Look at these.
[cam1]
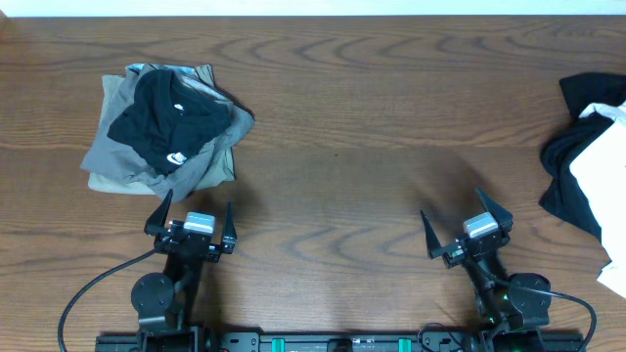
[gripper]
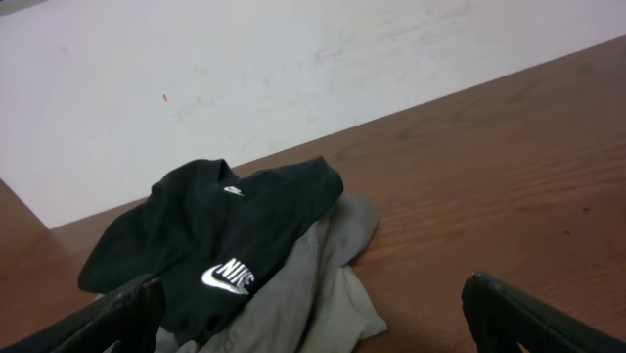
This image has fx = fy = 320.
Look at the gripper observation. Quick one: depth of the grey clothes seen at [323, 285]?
Roughly 27.5 cm.

